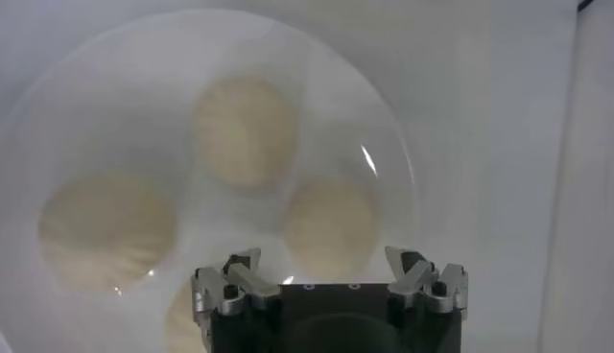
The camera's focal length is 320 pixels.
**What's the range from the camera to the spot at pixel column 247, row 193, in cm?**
25.5 cm

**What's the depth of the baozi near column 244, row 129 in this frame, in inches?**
9.9 in

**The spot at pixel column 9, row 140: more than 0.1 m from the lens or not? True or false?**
true

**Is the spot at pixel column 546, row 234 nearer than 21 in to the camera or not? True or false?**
true

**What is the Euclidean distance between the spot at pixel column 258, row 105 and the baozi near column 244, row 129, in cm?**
2.3 cm

